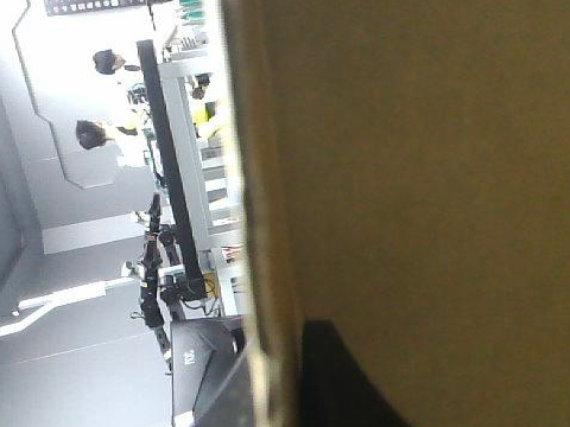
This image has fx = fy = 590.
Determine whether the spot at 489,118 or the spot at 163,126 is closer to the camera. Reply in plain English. The spot at 489,118 is closest.
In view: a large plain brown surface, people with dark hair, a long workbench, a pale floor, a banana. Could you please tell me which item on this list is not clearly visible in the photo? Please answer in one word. Banana
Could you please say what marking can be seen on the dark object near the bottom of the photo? Small white lettering
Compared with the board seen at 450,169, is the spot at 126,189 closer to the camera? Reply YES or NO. NO
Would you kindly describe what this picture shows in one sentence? A large, plain brown surface fills the right side of this sideways view, while on the left there is a bright room with people, long workbenches and robotic-looking equipment.
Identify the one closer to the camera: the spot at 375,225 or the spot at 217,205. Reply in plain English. The spot at 375,225 sits closer.
